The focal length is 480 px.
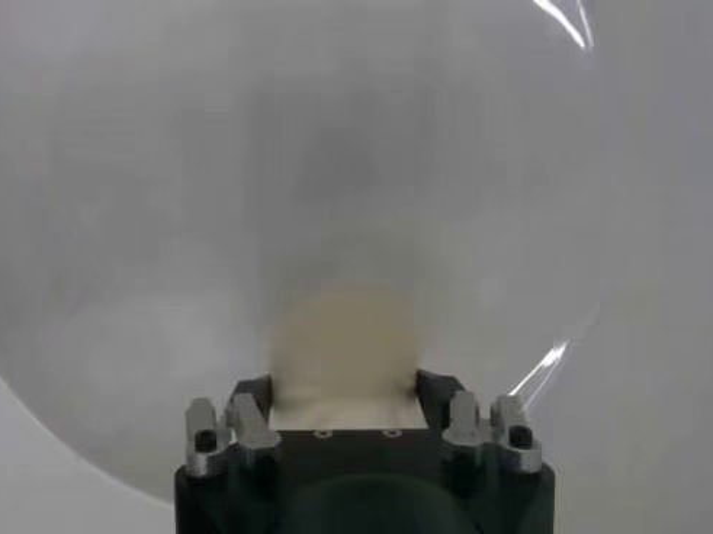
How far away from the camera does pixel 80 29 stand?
0.189 meters

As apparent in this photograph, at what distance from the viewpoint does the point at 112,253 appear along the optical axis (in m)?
0.208

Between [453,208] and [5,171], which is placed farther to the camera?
[453,208]

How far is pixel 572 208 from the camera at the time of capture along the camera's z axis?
0.265 meters

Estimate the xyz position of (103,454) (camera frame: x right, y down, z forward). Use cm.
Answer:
(-11.2, 8.4, 20.3)

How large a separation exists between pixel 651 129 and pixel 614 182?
0.039 m

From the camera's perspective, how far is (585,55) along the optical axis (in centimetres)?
24.8

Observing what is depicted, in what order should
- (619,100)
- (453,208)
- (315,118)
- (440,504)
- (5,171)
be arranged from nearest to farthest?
(440,504)
(5,171)
(315,118)
(453,208)
(619,100)

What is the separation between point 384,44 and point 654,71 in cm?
16.5

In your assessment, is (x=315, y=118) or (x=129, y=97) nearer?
(x=129, y=97)

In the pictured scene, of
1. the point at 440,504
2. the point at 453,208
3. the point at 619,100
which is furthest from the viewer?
the point at 619,100

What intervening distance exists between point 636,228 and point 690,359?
0.329 ft

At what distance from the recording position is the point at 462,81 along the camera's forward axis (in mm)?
245

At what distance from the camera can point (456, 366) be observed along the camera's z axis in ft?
0.861

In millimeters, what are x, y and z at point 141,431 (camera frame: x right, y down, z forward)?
(-100, 76, 214)

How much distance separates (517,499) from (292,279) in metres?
0.137

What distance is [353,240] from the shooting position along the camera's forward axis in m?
0.241

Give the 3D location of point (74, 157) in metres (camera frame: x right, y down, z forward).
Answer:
(-0.121, -0.047, 0.198)

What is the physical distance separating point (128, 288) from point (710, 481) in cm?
39.4

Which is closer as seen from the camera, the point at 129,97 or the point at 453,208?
the point at 129,97

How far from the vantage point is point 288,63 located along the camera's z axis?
22.1 cm

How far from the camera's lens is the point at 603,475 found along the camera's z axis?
1.025 feet

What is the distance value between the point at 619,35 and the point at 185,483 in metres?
0.308
